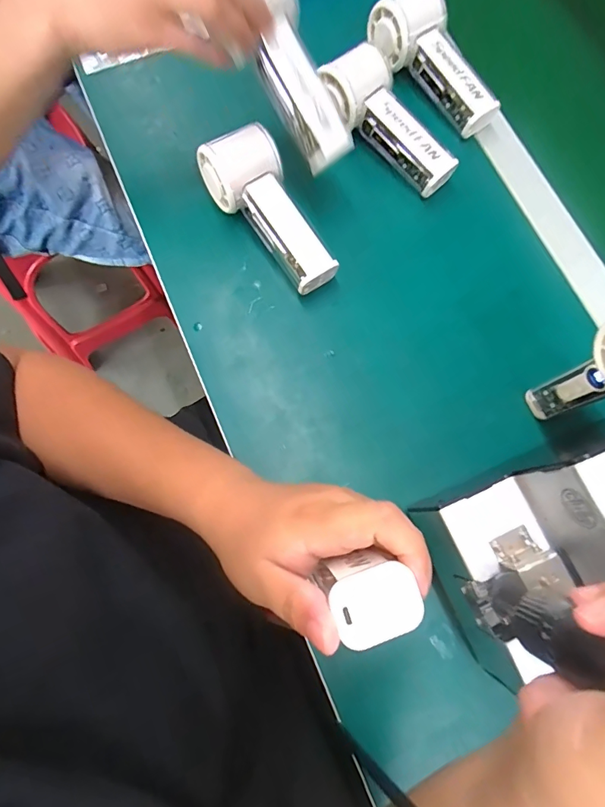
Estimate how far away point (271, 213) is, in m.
0.360
